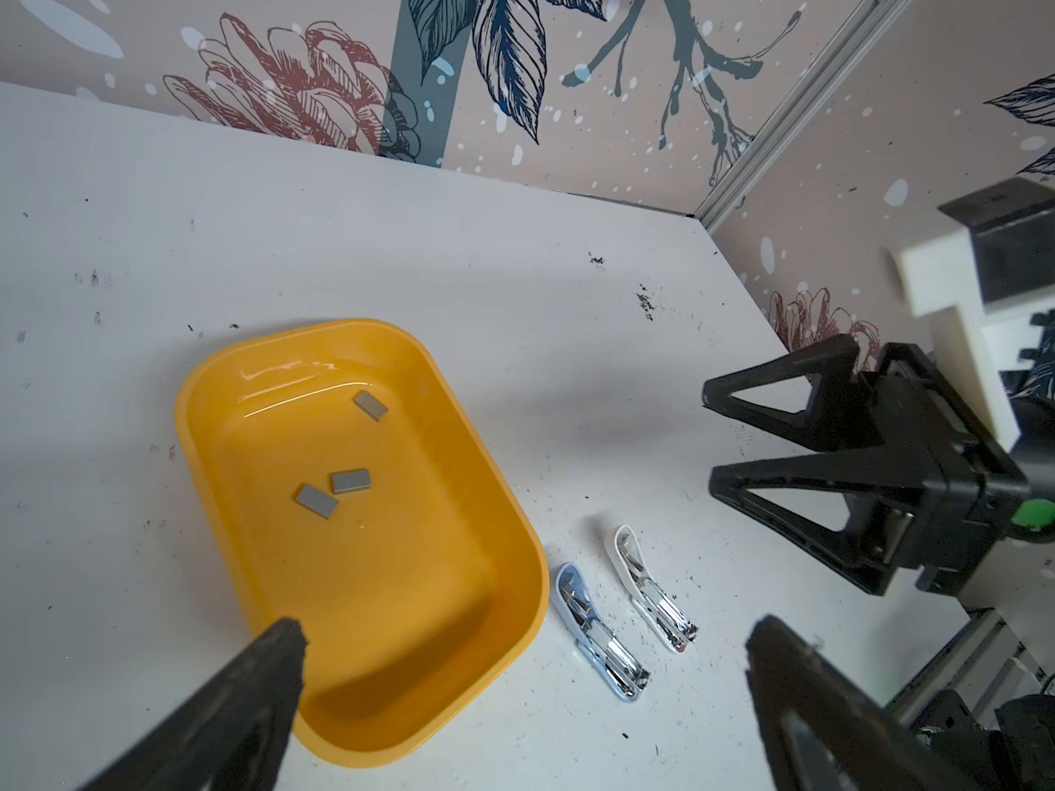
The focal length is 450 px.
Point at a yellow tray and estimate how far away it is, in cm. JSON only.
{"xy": [441, 615], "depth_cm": 31.8}
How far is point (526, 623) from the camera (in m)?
0.29
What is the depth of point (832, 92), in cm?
72.3
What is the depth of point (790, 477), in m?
0.19
